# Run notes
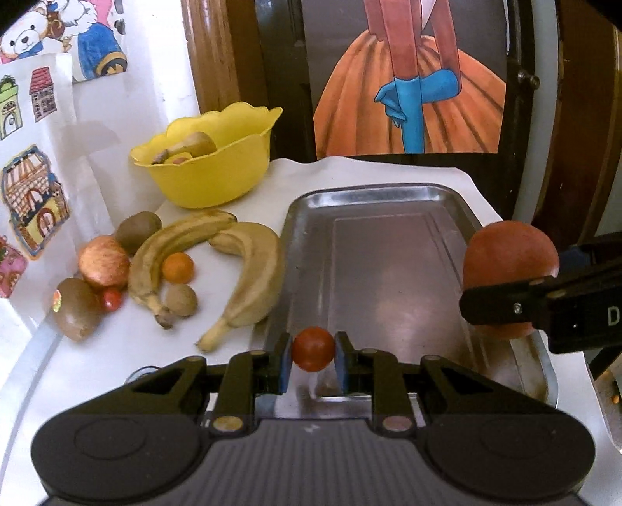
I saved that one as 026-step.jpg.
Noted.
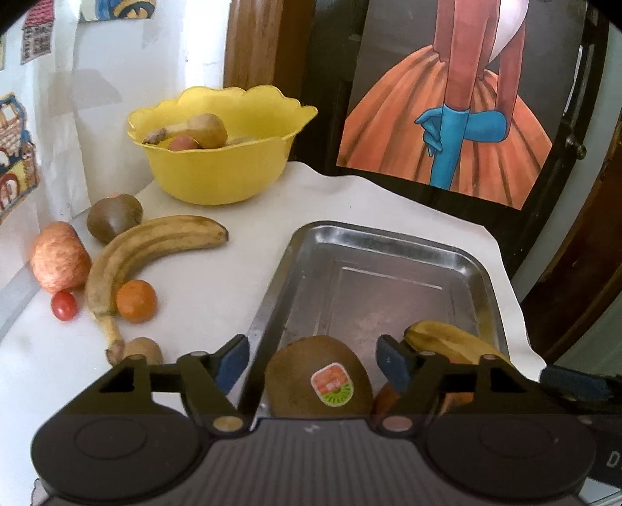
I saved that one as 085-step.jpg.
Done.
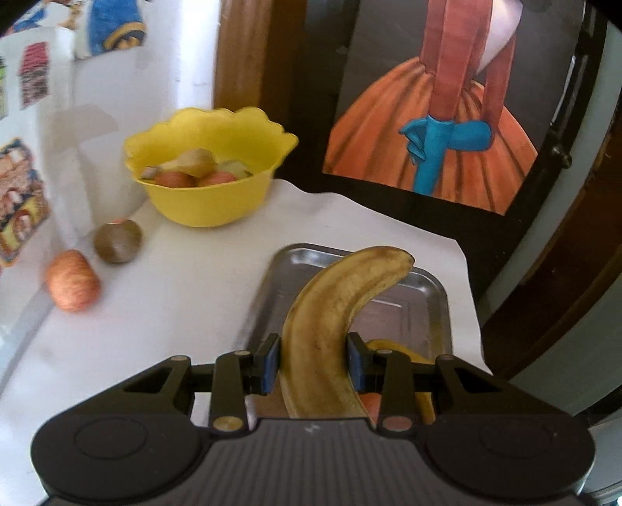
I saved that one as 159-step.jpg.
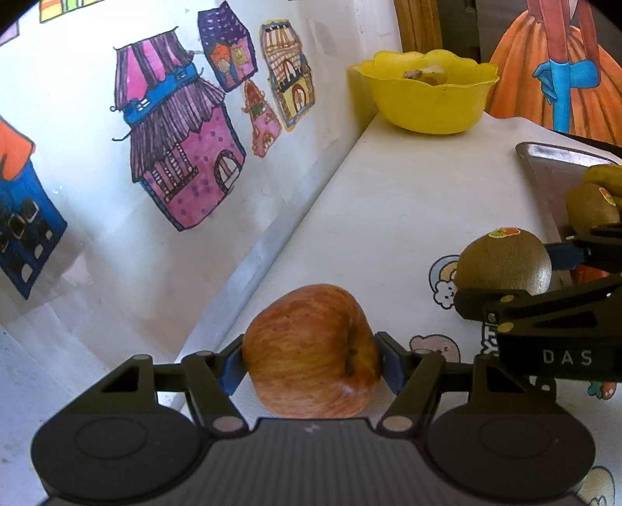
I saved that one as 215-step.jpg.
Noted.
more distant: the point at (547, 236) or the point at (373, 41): The point at (373, 41).
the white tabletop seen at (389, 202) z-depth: 26.2 centimetres.
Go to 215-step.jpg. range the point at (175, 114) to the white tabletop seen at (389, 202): 20.3 centimetres.
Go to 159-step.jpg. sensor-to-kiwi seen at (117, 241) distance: 26.9 centimetres.
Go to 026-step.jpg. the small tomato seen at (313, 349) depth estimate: 13.5 centimetres.
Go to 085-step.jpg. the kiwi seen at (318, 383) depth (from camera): 13.1 centimetres.
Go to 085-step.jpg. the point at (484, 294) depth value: 24.5 centimetres.
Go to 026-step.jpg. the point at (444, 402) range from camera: 6.6 centimetres.
